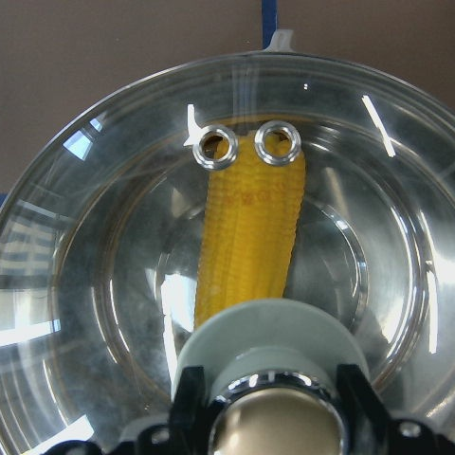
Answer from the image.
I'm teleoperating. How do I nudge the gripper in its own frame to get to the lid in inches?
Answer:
right by 3.6 in, up by 1.6 in, forward by 3.9 in
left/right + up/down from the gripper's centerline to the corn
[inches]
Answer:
left by 0.1 in, up by 2.7 in
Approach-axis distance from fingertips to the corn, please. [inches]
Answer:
about 2.4 in
